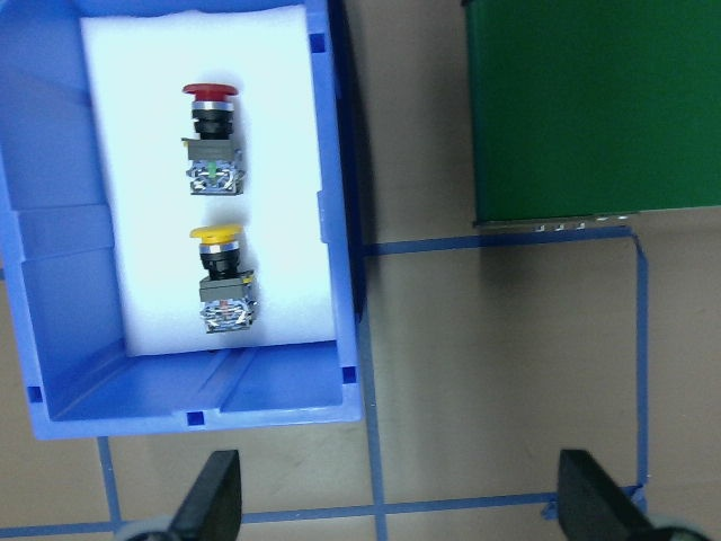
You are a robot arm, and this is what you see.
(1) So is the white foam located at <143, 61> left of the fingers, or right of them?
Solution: Left.
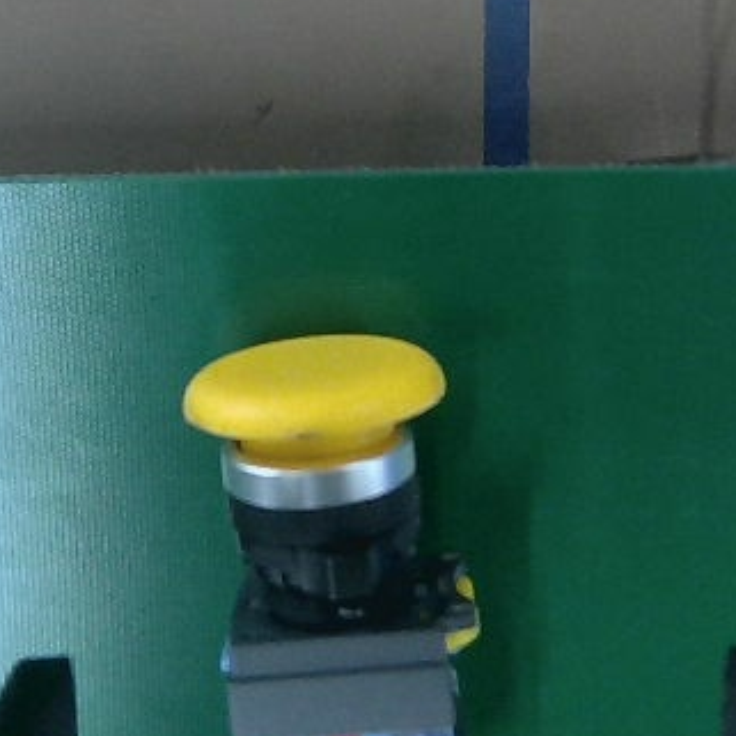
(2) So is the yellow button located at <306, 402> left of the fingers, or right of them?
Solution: Left.
